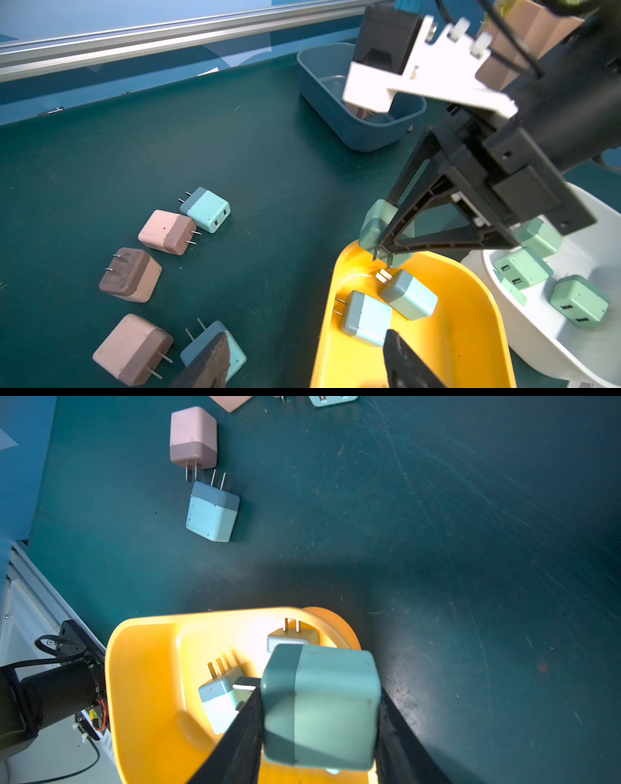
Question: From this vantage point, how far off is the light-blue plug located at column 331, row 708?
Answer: 79 millimetres

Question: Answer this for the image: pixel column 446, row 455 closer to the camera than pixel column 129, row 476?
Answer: Yep

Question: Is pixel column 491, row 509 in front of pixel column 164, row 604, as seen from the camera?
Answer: Yep

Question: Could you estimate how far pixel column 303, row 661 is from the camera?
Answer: 87 millimetres

